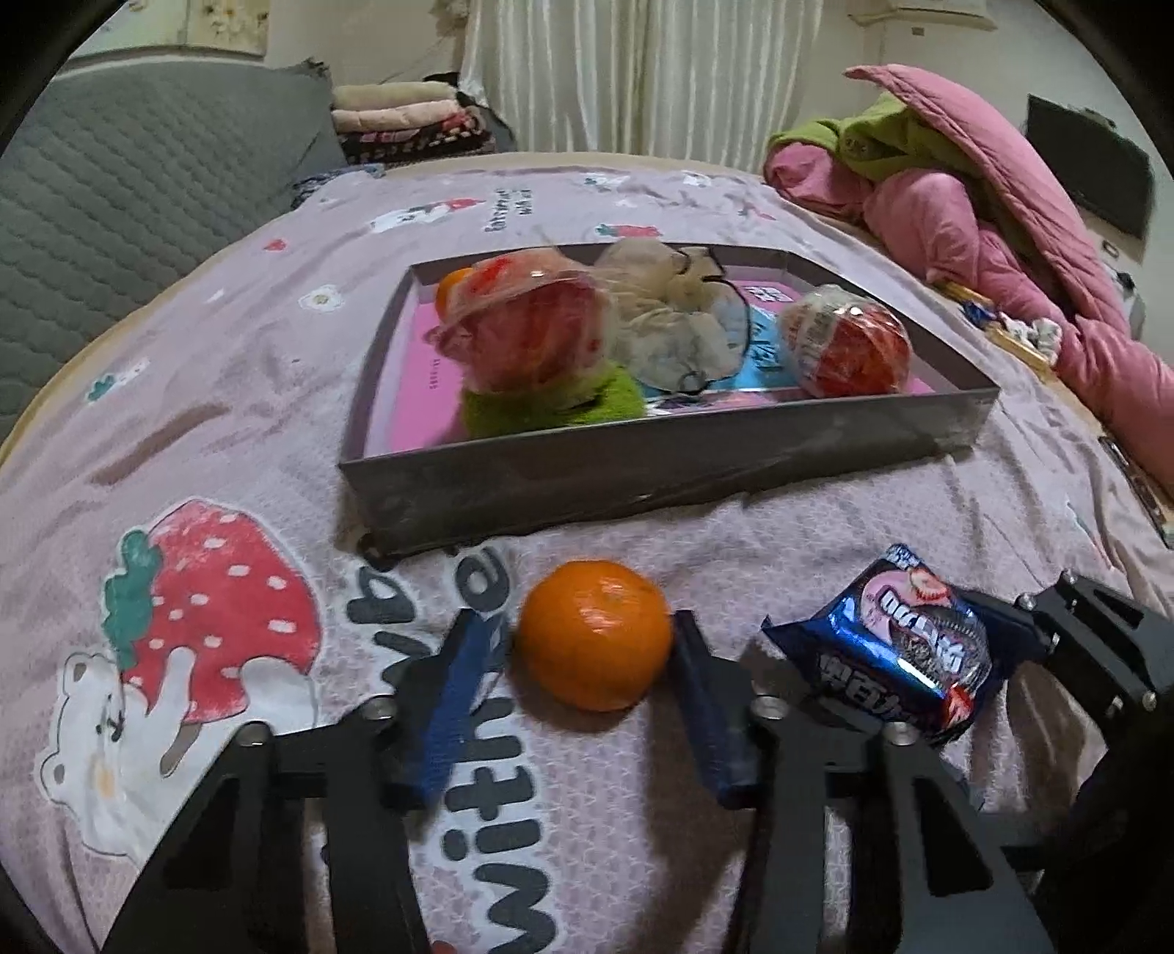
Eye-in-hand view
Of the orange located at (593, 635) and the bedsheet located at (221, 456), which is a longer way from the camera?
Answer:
the bedsheet
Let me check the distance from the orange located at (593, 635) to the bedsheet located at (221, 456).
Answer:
0.207 metres
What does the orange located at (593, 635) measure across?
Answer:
0.037 metres
